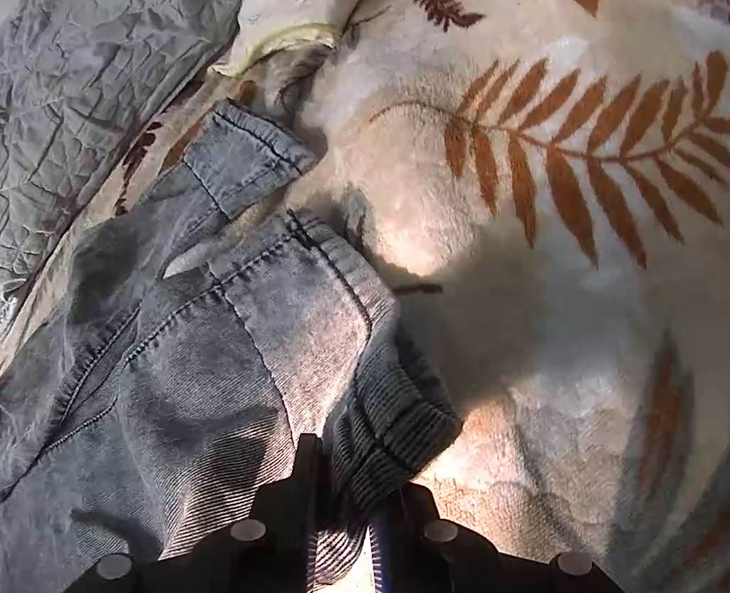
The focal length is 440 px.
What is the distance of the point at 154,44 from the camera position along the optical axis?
0.37 metres

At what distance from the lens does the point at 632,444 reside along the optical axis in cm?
11.4

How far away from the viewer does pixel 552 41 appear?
196mm

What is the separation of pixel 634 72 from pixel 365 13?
0.25m

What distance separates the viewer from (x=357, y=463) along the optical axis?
107 mm

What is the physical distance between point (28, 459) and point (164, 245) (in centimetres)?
20.8

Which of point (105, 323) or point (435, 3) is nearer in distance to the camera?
point (105, 323)

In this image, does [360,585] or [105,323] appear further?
[105,323]

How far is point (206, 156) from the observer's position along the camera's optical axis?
0.34 meters

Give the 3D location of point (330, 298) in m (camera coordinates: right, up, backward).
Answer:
(-0.014, -0.001, -0.184)

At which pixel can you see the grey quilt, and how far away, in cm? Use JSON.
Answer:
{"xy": [66, 63], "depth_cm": 36.0}

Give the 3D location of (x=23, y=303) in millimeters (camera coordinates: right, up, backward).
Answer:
(-477, 0, -477)

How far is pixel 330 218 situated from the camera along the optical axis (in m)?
0.23

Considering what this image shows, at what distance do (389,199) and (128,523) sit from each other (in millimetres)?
216

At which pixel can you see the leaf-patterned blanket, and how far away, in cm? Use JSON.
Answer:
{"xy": [580, 227], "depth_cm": 15.2}

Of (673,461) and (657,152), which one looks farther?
(657,152)

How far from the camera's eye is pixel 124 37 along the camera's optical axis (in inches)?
13.83

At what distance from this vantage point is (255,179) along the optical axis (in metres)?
0.25

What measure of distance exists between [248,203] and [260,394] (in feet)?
0.40
